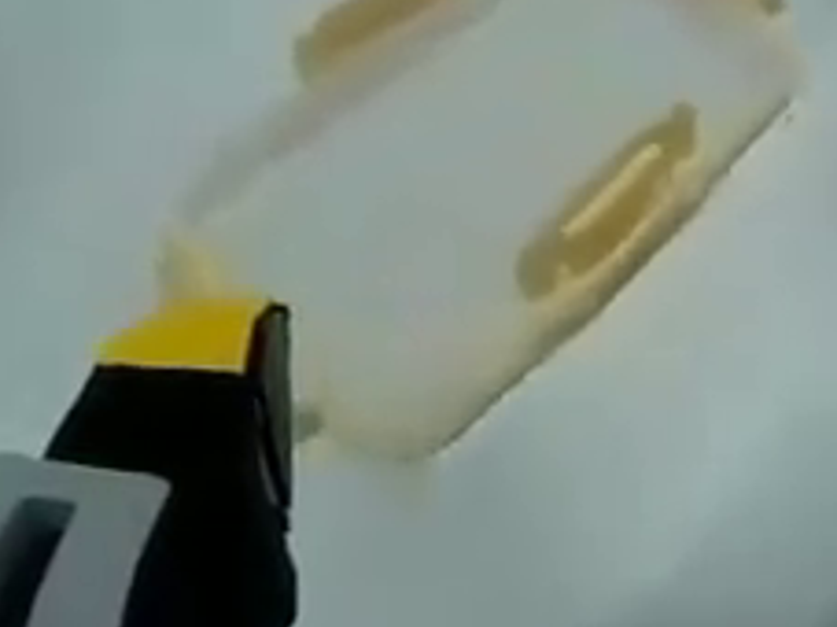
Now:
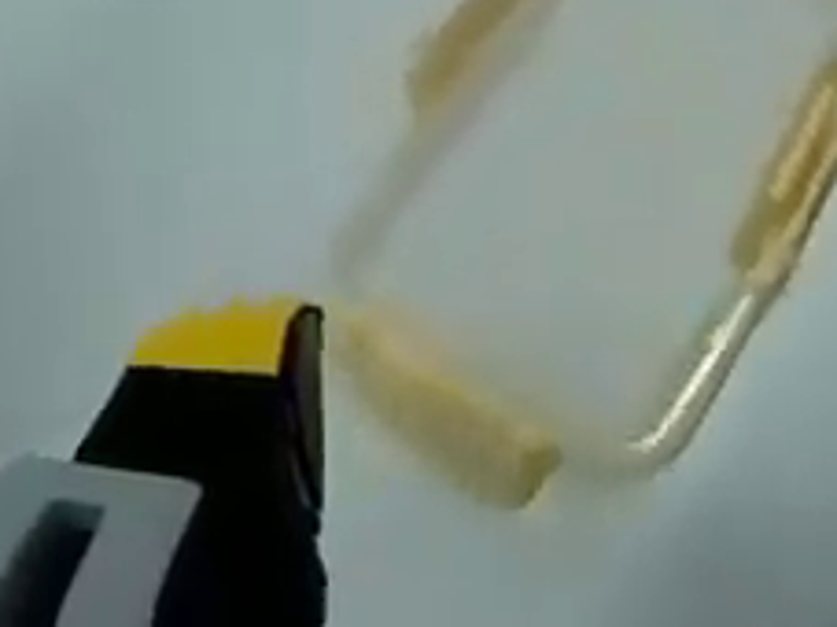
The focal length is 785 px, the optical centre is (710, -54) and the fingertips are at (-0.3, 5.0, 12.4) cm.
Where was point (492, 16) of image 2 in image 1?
[387, 15]
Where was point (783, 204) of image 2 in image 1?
[580, 245]
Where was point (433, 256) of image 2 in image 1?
[276, 211]
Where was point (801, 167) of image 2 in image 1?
[608, 216]
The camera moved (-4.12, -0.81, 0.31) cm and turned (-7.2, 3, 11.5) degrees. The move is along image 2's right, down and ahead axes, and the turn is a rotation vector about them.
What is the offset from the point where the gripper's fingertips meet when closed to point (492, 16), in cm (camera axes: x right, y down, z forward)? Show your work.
Match in image 1: (387, 15)
Lens distortion: too large to triangulate
Depth ≈ 21.7 cm
Right of the camera ≈ -6.2 cm
Down from the camera ≈ 2.0 cm
Offset = (right, down, depth) - fingertips = (-6.2, 2.0, 21.7) - (-0.3, 5.0, 12.4) = (-5.9, -3.0, 9.3) cm
Would closing now pinch that exact spot? no
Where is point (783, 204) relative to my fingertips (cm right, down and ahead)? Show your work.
Match in image 1: (580, 245)
Lens distortion: noticeable, but triangulation still works here
Without the rotation = (580, 245) rotated by (7.2, -3, -11.5) degrees = (595, 162)
Shift in x = 595 - 783 = -188 px
Pixels from centre = 595 - 710 = -115 px
Depth = (focal length * move right - pixels from centre * move ahead) / shift = (785 * (-4.12) - (-115) * 0.31) / (-188) = (-3234.2 - (-35.65)) / (-188) = -3198.55 / (-188) = 17.0 cm
Right of the camera ≈ 1.7 cm
Down from the camera ≈ 5.8 cm
Offset = (right, down, depth) - fingertips = (1.7, 5.8, 17.0) - (-0.3, 5.0, 12.4) = (2.0, 0.8, 4.6) cm
Would closing now pinch that exact spot? no
